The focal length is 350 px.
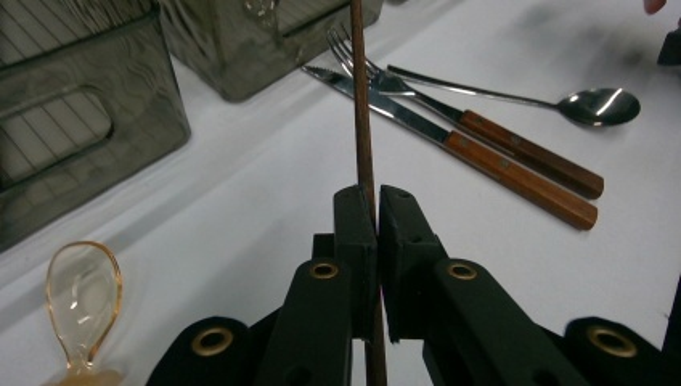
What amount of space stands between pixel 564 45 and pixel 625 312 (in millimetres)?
236

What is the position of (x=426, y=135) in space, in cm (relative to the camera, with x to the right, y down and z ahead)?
(5.5, -3.6, 22.1)

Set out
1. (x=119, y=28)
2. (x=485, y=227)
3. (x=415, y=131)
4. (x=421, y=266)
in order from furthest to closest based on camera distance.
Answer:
(x=415, y=131)
(x=485, y=227)
(x=119, y=28)
(x=421, y=266)

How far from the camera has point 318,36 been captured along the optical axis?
232 mm

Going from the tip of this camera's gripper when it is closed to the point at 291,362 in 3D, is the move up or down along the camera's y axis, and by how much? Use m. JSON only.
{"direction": "down", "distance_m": 0.016}

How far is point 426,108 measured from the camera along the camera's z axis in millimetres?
239

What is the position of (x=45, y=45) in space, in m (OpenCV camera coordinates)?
(-0.178, -0.089, 0.209)

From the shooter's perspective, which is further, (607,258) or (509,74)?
(509,74)

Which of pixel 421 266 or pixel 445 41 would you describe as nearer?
pixel 421 266

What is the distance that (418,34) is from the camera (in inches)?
11.08

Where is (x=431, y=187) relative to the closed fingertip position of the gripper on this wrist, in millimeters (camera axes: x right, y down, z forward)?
(45, -11, 96)

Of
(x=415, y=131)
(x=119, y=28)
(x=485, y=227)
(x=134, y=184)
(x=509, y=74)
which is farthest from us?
(x=509, y=74)

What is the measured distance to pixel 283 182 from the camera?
194 mm

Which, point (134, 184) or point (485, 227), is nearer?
point (134, 184)

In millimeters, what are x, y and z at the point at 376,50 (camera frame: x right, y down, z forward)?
(27, -107, 263)

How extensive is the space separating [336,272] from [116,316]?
0.430 ft

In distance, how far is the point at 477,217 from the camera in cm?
20.4

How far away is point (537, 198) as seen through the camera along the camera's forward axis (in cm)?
21.0

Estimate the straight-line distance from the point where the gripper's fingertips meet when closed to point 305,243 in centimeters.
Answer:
7.3

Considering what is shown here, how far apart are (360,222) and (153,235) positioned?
128mm

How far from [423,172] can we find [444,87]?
80 millimetres

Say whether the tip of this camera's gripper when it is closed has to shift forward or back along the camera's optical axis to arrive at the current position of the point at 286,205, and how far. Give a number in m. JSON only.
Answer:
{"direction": "forward", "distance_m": 0.074}

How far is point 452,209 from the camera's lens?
204mm

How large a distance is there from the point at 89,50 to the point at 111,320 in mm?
108

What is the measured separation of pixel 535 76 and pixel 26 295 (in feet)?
1.143

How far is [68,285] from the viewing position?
0.151 m

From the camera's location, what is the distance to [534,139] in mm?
245
